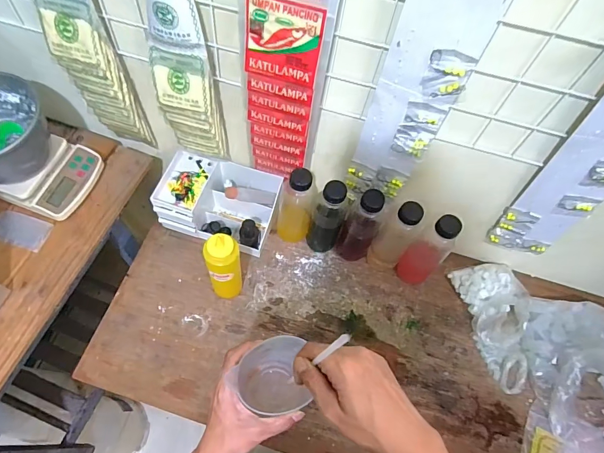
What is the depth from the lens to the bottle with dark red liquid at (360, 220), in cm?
74.1
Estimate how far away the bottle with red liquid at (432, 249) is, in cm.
72.8
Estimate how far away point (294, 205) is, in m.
0.726
